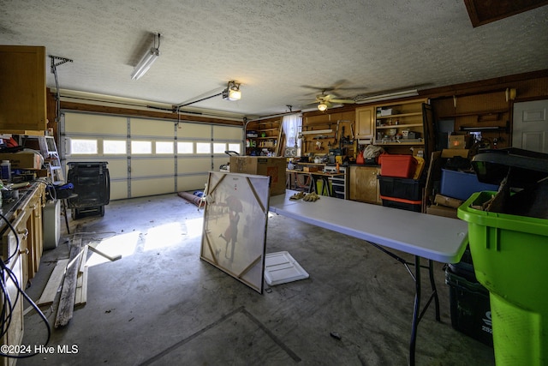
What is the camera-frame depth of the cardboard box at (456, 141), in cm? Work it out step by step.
Opposite edges: (447, 141), (466, 141)
True size across the line of sight ≈ 34.9 cm
Size in pixels = 466 − 447 = 19 px
Focal length ≈ 240 px
Depth = focal length × true size / size in pixels = 240 × 34.9 / 19 = 440.8 cm
